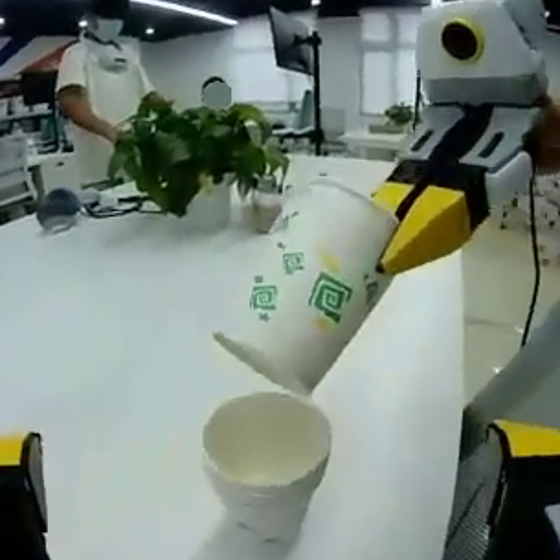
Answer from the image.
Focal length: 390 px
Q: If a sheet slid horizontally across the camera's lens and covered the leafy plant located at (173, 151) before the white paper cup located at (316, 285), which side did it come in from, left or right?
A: left
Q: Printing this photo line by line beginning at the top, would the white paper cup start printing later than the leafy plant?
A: yes
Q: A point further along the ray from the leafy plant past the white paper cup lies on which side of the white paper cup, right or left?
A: right
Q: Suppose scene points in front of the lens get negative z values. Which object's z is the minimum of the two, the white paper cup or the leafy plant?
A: the leafy plant
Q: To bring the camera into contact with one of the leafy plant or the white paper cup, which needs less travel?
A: the white paper cup
